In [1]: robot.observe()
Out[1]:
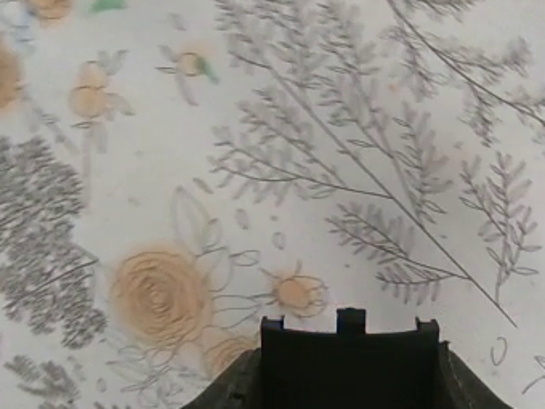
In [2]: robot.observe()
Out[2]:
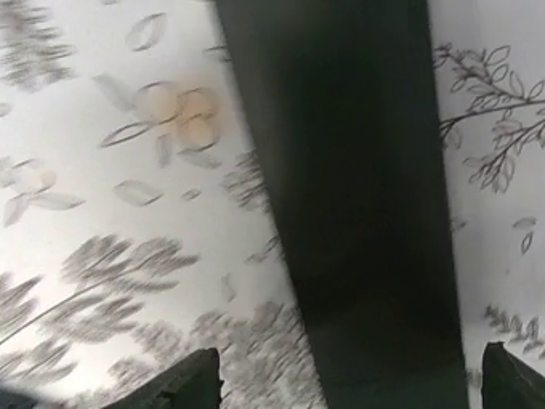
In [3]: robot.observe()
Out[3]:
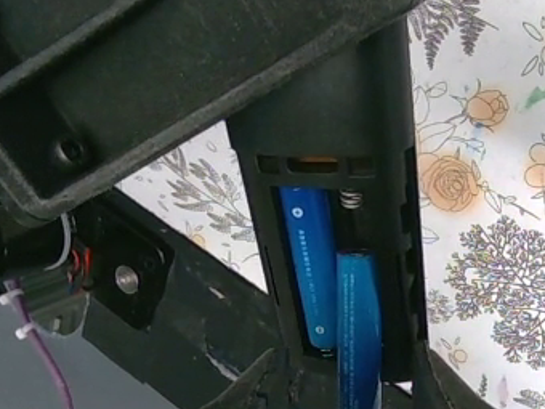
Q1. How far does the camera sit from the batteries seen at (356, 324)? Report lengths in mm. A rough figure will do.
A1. 138

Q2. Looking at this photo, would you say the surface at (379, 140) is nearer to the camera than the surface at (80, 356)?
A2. Yes

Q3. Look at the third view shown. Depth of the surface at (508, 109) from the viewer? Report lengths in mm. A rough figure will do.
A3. 279

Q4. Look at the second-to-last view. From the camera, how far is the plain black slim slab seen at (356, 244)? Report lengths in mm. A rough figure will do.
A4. 139

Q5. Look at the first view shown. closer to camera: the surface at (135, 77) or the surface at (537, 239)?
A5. surface at (537, 239)

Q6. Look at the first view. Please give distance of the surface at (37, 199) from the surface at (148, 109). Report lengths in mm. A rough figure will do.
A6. 58

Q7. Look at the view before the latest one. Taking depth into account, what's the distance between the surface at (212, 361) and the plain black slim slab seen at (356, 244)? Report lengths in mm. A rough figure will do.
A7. 43

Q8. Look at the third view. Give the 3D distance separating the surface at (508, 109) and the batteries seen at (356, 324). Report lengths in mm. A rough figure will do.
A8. 180

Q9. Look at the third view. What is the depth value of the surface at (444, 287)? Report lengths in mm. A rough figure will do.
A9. 312

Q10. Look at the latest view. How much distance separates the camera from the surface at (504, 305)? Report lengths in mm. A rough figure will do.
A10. 296

